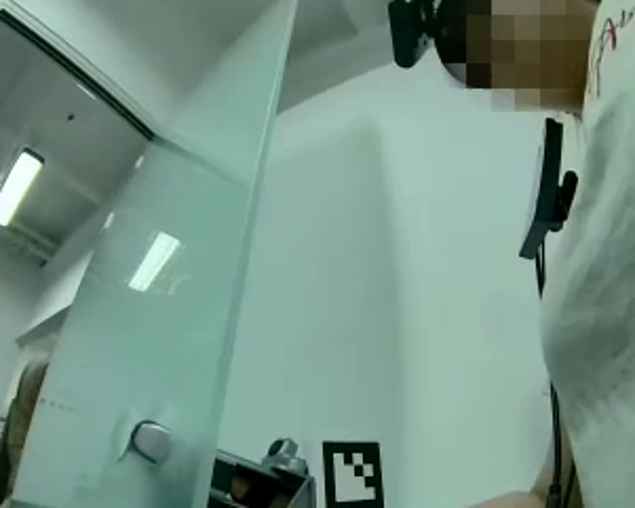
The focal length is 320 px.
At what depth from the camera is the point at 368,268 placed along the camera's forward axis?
75.5cm

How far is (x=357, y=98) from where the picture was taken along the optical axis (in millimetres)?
1297

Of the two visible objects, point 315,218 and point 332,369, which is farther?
point 315,218

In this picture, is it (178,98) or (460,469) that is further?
(178,98)

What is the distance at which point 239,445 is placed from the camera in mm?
596

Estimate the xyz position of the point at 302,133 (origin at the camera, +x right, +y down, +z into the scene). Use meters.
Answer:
(-0.048, -0.477, 1.312)

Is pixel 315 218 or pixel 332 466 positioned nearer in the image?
pixel 332 466

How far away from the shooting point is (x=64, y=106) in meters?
2.507

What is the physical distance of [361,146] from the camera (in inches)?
42.19

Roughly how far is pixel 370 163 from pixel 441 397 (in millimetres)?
702

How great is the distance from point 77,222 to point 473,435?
14.375 feet

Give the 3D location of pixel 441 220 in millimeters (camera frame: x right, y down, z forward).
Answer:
(281, -84, 753)

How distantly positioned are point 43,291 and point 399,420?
14.416 feet

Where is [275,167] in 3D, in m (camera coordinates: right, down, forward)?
(-0.151, -0.330, 1.244)

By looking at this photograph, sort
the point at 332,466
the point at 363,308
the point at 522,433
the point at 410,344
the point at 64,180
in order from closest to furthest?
1. the point at 332,466
2. the point at 522,433
3. the point at 410,344
4. the point at 363,308
5. the point at 64,180

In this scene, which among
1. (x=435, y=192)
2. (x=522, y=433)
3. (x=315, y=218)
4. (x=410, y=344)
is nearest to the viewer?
(x=522, y=433)

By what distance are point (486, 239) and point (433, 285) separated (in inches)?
5.97

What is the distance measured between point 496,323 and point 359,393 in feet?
0.928

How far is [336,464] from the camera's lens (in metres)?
0.190

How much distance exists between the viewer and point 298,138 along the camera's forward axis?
1307 mm

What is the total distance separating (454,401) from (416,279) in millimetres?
267

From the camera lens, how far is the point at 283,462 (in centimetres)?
20.8

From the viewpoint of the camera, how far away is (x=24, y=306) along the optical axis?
3.140m
